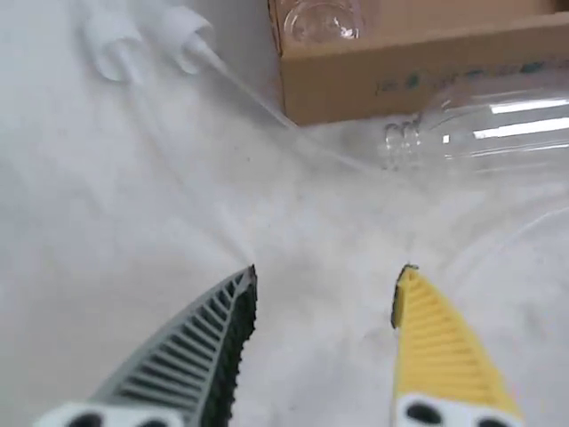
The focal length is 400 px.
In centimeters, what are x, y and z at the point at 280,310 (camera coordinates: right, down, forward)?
(-0.2, 4.1, 17.1)

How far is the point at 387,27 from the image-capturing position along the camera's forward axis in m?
0.201

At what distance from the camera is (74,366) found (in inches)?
6.75

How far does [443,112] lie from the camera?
0.609 feet

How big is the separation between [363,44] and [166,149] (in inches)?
4.15

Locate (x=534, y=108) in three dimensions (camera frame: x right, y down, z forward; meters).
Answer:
(0.112, -0.048, 0.181)

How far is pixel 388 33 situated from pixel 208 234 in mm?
132

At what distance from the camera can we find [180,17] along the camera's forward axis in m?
0.205

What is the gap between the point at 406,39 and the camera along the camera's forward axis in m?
0.140

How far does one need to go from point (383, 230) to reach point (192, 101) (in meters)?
0.113

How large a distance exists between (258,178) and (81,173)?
87 millimetres

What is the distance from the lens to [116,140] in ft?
0.651

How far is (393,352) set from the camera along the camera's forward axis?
0.163 meters

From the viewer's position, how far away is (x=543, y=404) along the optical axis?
153 mm

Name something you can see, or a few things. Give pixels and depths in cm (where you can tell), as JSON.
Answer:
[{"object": "uncapped clear bottle", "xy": [499, 124]}, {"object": "box", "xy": [400, 76], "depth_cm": 15.9}]
